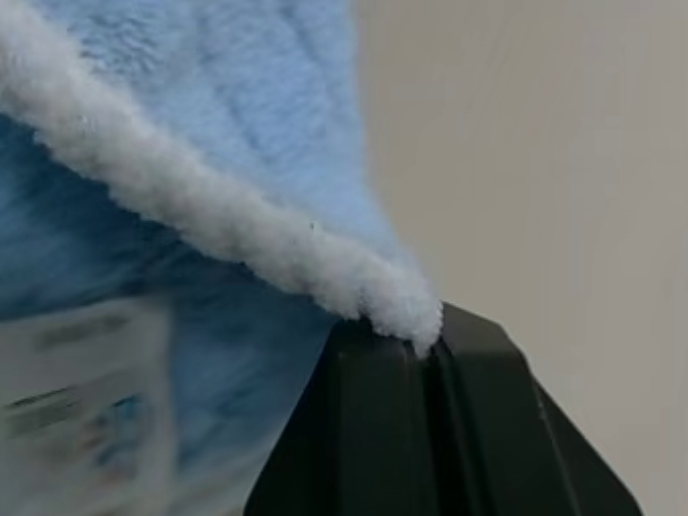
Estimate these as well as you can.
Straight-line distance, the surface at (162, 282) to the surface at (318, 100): 3.1cm.
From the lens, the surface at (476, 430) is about 6.7cm away.
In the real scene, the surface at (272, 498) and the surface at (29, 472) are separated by 3.0cm, point to point.
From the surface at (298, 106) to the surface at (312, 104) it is 0.3cm.
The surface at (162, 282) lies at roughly 8.2cm from the camera.
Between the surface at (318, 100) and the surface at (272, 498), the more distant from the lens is the surface at (318, 100).
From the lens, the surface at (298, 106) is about 9.4cm away.
